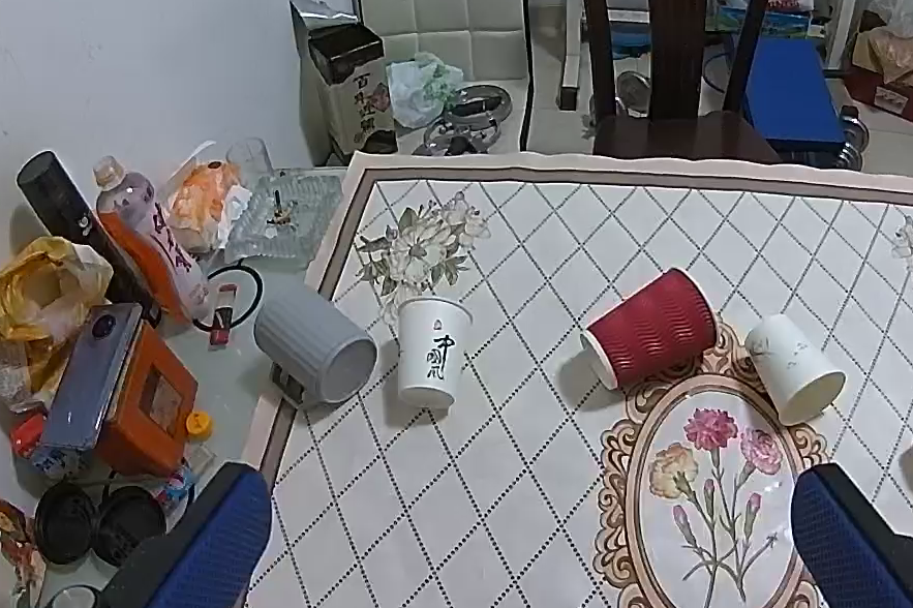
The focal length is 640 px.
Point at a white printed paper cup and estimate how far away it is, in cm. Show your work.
Position in the image: (433, 355)
Edge pixels: (415, 407), (439, 297)
Span in pixels = √((439 − 415)² + (407 − 297)²) = 113 px
Physical span ≈ 10.6 cm
Distance from the camera = focal length × physical span / span in pixels = 640 × 10.6 / 113 = 60.0 cm
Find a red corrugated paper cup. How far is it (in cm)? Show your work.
Position in the image: (650, 328)
Edge pixels: (596, 375), (706, 301)
Span in pixels = √((706 − 596)² + (375 − 301)²) = 133 px
Physical span ≈ 12.1 cm
Distance from the camera = focal length × physical span / span in pixels = 640 × 12.1 / 133 = 58.2 cm
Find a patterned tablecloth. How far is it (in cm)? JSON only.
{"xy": [482, 563], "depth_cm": 50.2}
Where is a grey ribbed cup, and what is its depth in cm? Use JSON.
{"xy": [313, 341], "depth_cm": 56.5}
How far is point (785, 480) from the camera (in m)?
0.528
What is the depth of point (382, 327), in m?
0.667
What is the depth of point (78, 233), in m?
0.542
